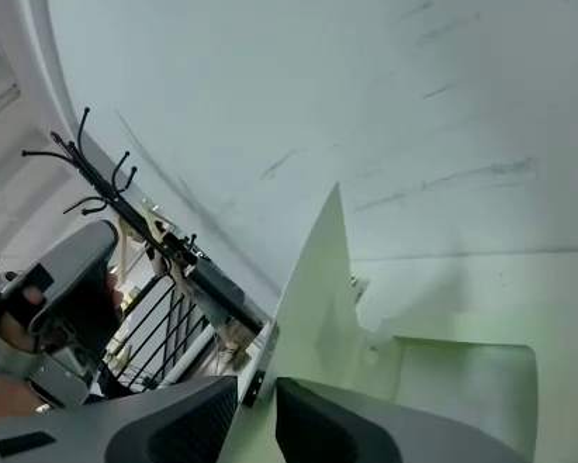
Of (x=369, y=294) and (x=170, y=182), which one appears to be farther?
(x=170, y=182)

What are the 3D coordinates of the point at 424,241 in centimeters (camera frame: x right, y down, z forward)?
(24.5, 1.0, 36.8)

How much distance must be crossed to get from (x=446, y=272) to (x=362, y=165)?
0.229m

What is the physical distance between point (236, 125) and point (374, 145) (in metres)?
0.278

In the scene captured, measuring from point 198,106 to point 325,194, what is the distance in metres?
0.348

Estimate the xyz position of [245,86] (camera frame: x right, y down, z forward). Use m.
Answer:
(-0.070, -0.266, 0.360)

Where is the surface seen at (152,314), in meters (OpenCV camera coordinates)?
(-1.667, 0.977, 2.147)

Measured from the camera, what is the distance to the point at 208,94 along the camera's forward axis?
0.409 meters

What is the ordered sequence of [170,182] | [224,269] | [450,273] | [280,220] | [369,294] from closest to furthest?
[450,273] → [369,294] → [280,220] → [170,182] → [224,269]

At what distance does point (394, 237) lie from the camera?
408mm

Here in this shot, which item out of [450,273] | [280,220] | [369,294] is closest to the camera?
[450,273]

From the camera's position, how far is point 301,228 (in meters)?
0.564

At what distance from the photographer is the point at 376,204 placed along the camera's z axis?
15.28 inches

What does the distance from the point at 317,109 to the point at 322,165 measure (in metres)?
0.101

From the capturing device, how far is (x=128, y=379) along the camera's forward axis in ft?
5.725

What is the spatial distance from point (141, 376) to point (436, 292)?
3123 millimetres

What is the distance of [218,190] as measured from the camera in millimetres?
666

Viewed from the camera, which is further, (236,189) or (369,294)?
(236,189)

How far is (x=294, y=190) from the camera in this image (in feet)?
1.589

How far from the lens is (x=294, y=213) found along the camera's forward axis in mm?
537

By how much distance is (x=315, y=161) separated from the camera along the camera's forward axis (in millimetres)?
401

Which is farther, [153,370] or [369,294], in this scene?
[153,370]

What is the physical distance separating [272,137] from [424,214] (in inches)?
12.00
